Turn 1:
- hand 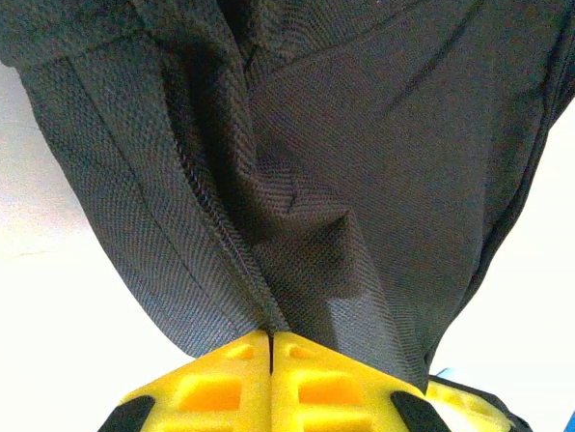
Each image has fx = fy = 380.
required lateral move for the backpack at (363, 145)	right
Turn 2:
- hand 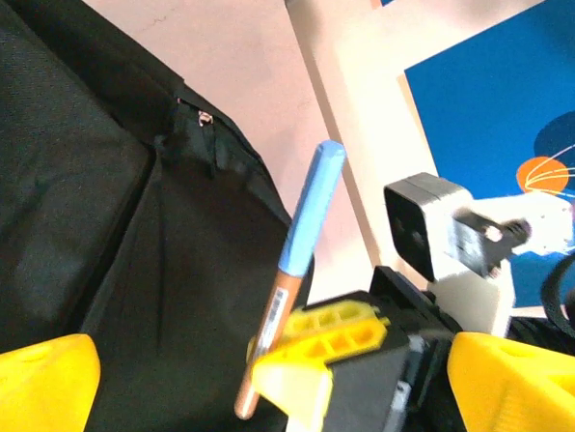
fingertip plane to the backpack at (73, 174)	4.9 inches
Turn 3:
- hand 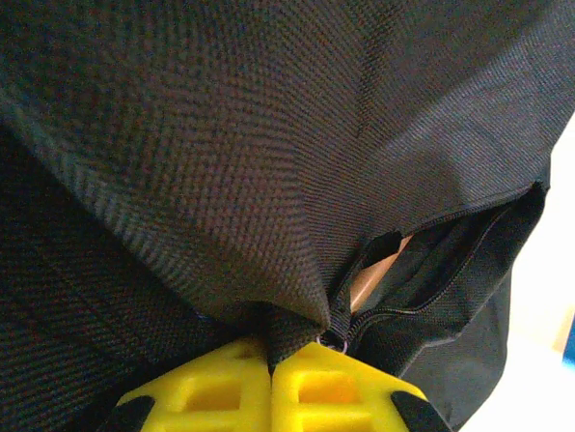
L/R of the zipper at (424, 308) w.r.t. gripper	right
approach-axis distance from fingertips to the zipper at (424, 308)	1.7 inches
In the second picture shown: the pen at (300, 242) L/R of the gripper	right
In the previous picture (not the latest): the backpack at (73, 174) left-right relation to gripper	left
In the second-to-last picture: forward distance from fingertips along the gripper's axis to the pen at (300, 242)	2.6 inches
